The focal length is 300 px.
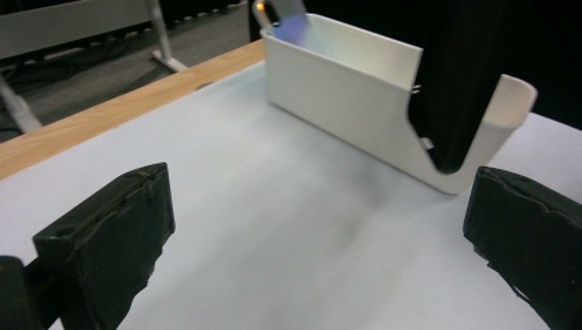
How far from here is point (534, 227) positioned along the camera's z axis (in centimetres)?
6.9

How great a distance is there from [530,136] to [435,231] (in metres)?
0.231

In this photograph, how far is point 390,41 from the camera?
0.341 meters

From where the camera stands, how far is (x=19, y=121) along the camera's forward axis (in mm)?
1304

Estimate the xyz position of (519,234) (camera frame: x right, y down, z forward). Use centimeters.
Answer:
(5.7, 1.7, 7.3)

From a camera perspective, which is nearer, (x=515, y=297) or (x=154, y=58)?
(x=515, y=297)

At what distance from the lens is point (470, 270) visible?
0.817ft

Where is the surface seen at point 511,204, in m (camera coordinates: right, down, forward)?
(0.056, 0.010, 0.075)

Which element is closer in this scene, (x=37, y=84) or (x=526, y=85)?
(x=526, y=85)

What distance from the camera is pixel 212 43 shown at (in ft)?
6.624

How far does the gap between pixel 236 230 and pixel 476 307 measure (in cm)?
20.2

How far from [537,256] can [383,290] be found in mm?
181

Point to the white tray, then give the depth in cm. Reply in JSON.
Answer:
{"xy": [343, 96], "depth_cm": 31.4}

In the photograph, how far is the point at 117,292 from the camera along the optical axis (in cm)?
6.5

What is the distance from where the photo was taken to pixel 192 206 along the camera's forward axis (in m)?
0.281

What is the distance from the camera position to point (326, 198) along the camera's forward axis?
295 millimetres

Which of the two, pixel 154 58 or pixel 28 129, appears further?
pixel 154 58

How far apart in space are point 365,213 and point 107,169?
26.6 cm
